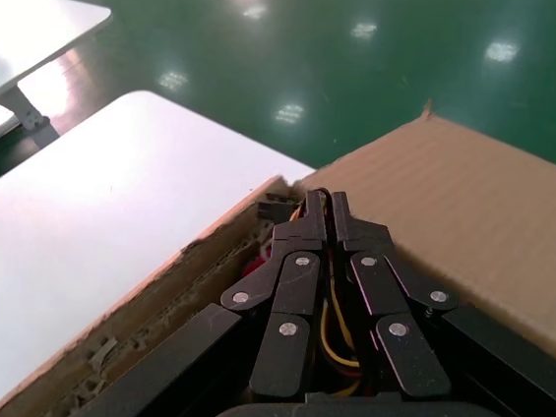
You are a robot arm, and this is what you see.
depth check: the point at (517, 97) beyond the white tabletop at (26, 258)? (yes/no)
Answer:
Yes.
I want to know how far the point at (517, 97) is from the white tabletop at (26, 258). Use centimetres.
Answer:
168.0
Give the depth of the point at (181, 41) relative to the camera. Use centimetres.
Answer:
231.0
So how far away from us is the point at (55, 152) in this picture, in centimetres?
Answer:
74.6
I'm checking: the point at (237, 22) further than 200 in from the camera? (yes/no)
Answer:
No.
